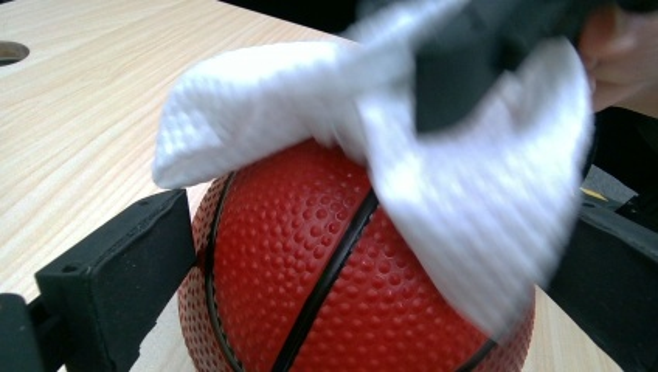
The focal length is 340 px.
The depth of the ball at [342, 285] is 0.071 m.
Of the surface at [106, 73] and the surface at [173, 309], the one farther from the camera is the surface at [106, 73].
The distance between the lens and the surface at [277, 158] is 0.083 m.
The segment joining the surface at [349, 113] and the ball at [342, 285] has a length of 0.036 m.
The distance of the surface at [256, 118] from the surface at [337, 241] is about 0.035 m.
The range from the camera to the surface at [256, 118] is 0.081 m.
